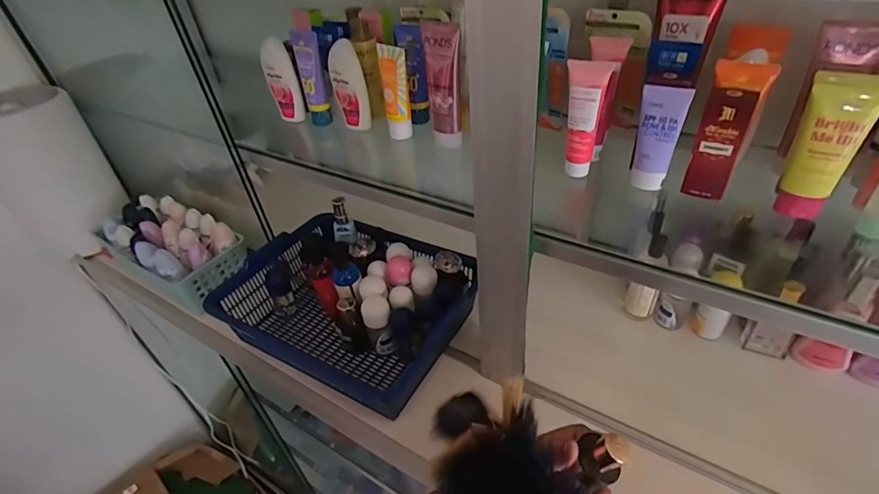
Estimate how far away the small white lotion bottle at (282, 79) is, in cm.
69.3
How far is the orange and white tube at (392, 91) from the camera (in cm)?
61.0
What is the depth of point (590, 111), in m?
0.481
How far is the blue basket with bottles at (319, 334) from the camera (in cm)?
66.4
